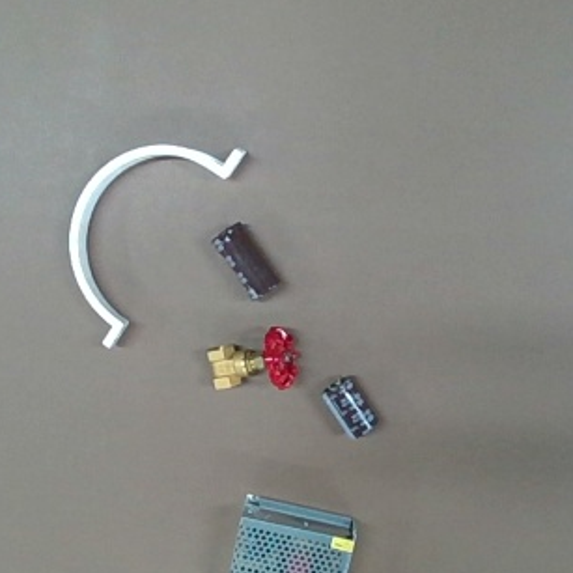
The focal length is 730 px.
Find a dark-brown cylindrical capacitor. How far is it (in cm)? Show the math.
Location: (234, 243)
Endpoints: (225, 230), (269, 291)
Apparent size = sqrt((269 - 225)^2 + (291 - 230)^2) = 75 px
Real size: about 6.1 cm
Distance from the camera = focal length * real size / apparent size = 730 * 6.1 / 75 = 59.4 cm
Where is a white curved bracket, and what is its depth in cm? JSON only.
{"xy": [81, 224], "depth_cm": 60.6}
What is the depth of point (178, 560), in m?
0.669
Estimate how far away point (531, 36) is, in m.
0.570
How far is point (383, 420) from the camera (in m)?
0.632
